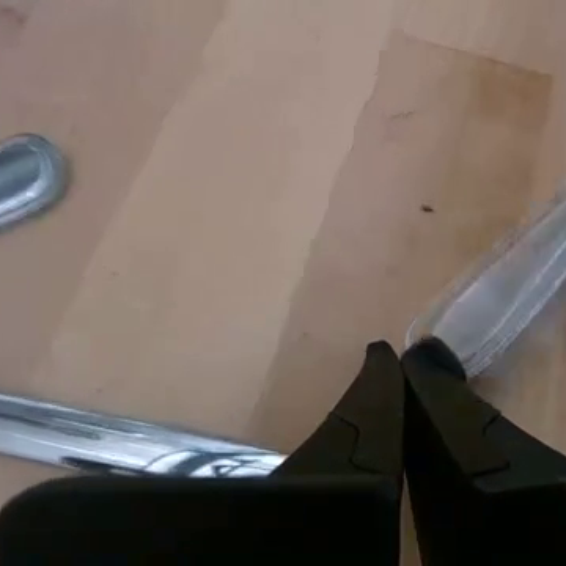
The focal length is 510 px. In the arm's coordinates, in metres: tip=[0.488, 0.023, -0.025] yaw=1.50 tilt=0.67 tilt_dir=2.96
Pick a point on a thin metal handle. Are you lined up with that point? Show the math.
Thin metal handle: pixel (2, 186)
Where the gripper would land if lowered straight down: (382, 396)
Error right in the picture ≈ -0.115 m
Error up in the picture ≈ 0.061 m
Picture right, in the arm's axes = (cos(yaw), sin(yaw)) = (cos(1.50), sin(1.50)) = (0.071, 0.997)
Picture up, in the arm's axes = (-sin(yaw), cos(yaw)) = (-0.997, 0.071)
Move = error right × picture right + error up × picture up = -0.115 × (0.071, 0.997) + 0.061 × (-0.997, 0.071) = (-0.069, -0.110) m
Target = tip + move = (0.488, 0.023) + (-0.069, -0.110) = (0.419, -0.087) m
Length of the move = √((-0.069)² + (-0.110)²) = 0.130 m
Lined up (within 0.02 m)? 0.130 ≥ 0.02, so no
